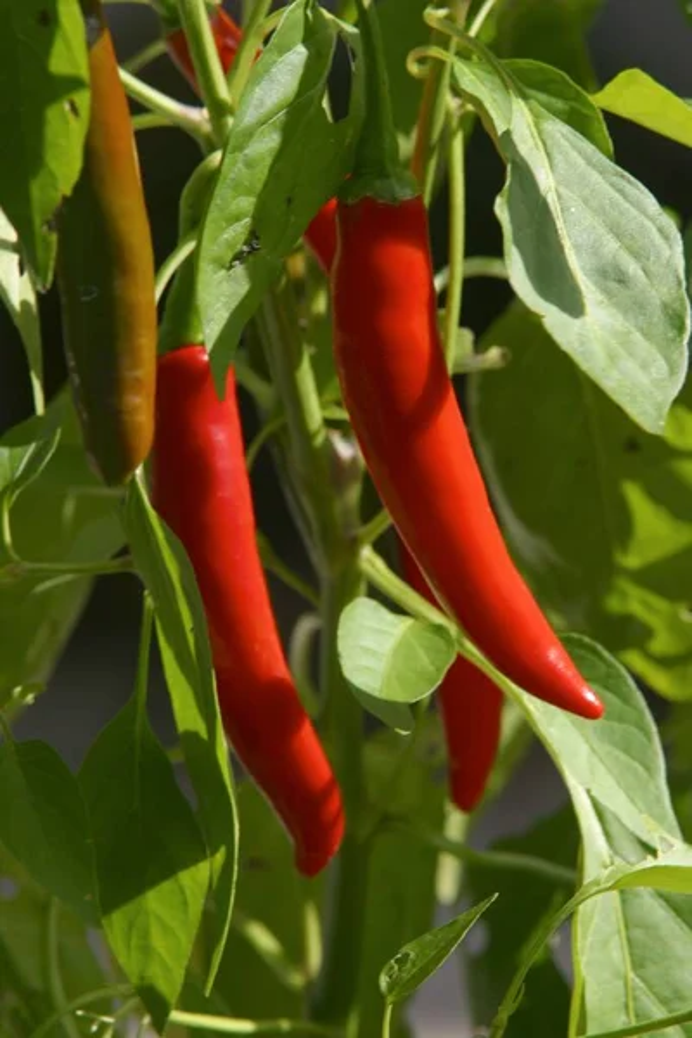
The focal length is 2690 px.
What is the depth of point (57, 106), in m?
0.420
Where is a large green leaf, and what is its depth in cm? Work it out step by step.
Pixel: (191, 696)
Edge pixels: (135, 481), (211, 980)
Size in pixels = √((211 - 135)² + (980 - 481)²) = 505 px
Actual size ≈ 8.6 cm
Distance = focal length · actual size / size in pixels = 2690 · 8.6 / 505 = 45.8 cm
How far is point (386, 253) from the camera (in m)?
0.459
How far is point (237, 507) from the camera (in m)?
0.490
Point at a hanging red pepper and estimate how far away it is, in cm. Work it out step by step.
Pixel: (236, 587)
Edge pixels: (179, 275), (313, 872)
Size in pixels = √((313 - 179)² + (872 - 275)²) = 612 px
Actual size ≈ 11.3 cm
Distance = focal length · actual size / size in pixels = 2690 · 11.3 / 612 = 49.7 cm
